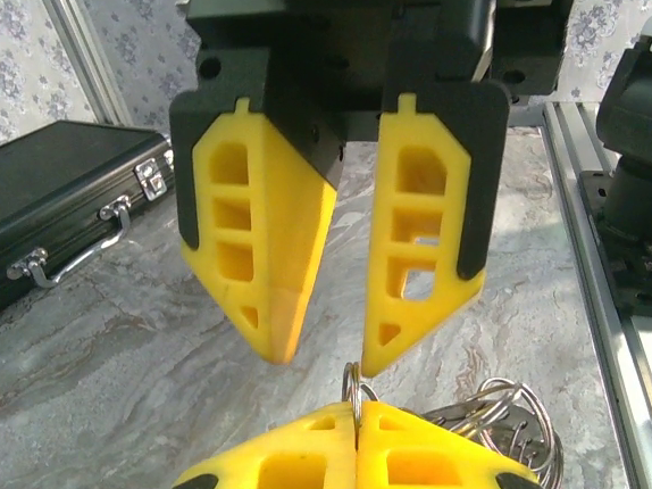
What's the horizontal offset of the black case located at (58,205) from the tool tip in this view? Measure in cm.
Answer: 26.5 centimeters left
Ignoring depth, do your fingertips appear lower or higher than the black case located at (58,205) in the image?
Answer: lower
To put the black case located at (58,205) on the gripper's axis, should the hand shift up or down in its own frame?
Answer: down
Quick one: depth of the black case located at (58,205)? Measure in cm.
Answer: about 39.8 centimeters
